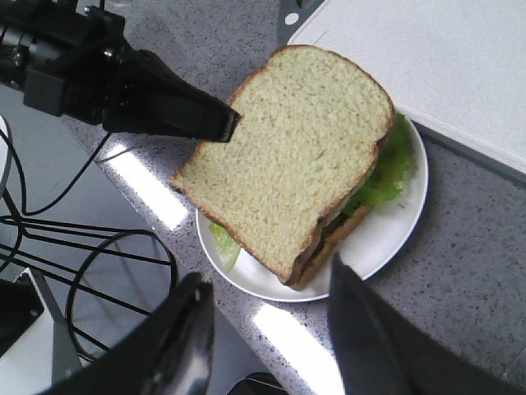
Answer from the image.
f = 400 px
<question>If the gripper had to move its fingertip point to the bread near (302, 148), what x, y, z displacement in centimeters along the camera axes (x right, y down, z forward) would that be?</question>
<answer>(2.6, -5.9, 16.1)</answer>
